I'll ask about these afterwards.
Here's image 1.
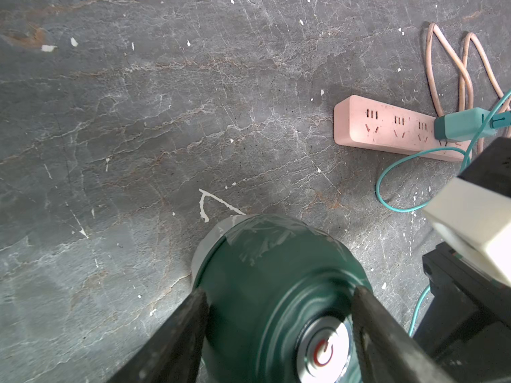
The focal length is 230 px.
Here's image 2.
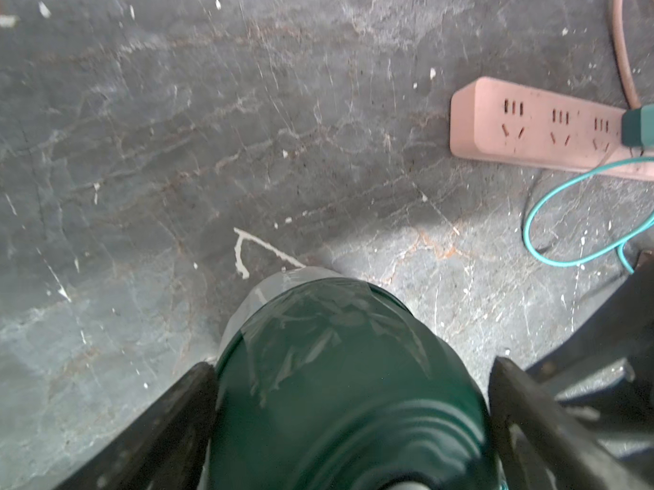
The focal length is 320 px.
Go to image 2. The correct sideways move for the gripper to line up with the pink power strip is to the right.
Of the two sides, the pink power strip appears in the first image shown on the right.
